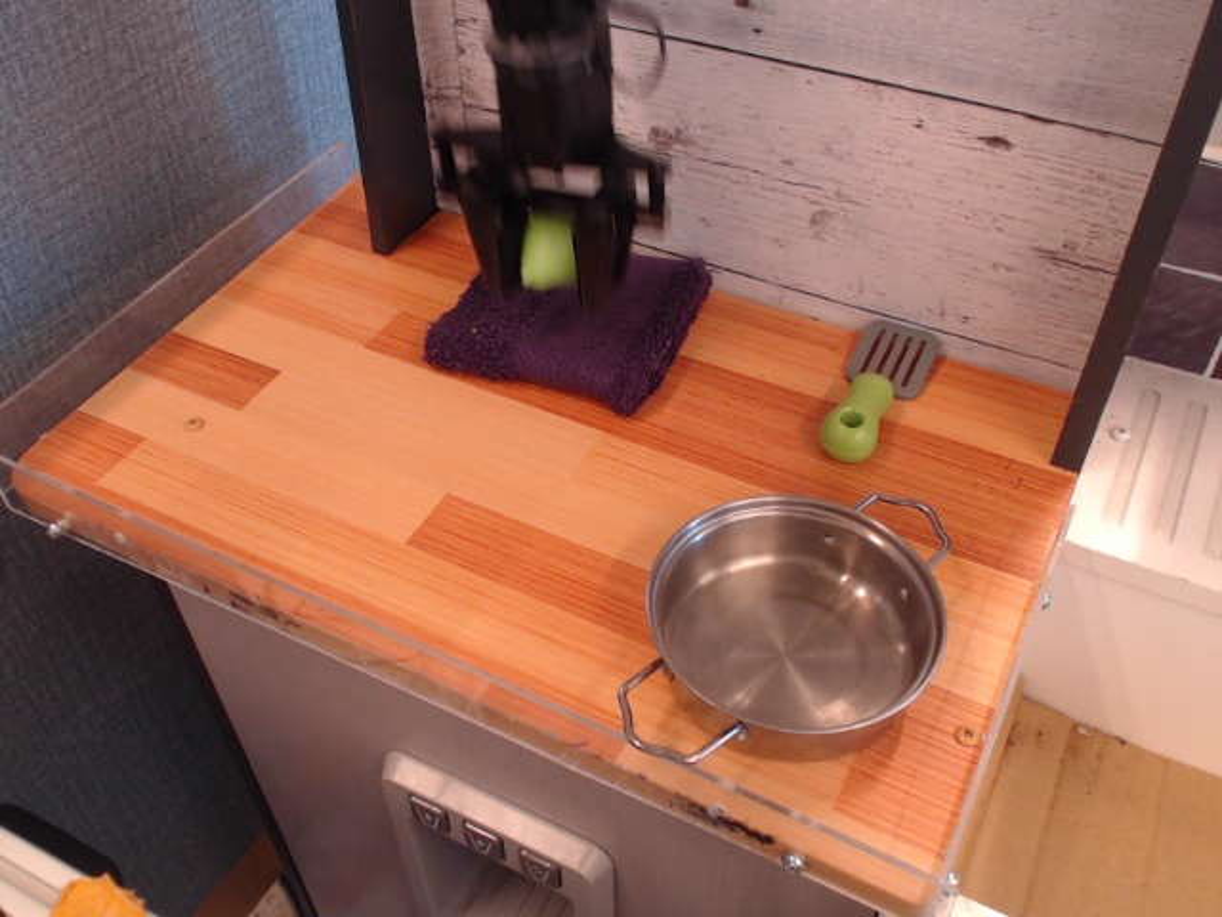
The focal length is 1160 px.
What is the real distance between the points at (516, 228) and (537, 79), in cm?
8.1
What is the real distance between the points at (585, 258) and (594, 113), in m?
0.06
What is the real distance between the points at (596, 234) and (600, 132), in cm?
4.4
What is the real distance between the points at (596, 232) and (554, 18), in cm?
8.2
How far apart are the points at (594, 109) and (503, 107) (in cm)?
3.8
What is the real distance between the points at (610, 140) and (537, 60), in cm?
5.6
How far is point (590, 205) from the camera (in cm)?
45.8
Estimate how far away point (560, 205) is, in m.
0.47
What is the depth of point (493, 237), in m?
0.48
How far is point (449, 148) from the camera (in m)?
0.47
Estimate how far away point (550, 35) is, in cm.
41.3
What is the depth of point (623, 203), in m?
0.45
